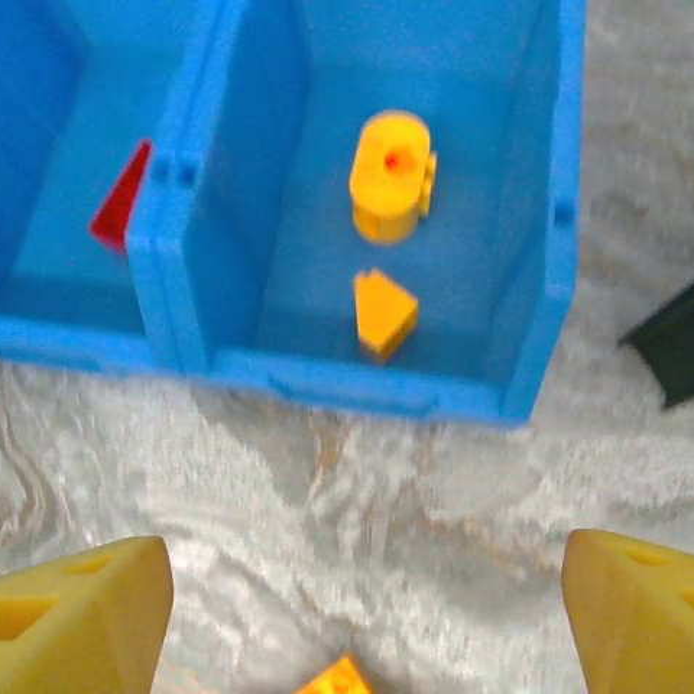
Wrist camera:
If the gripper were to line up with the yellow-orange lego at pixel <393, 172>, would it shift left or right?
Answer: Right, that's it.
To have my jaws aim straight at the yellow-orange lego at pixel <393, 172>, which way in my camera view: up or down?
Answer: That's a move up.
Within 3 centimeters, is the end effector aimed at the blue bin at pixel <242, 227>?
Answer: Nope.
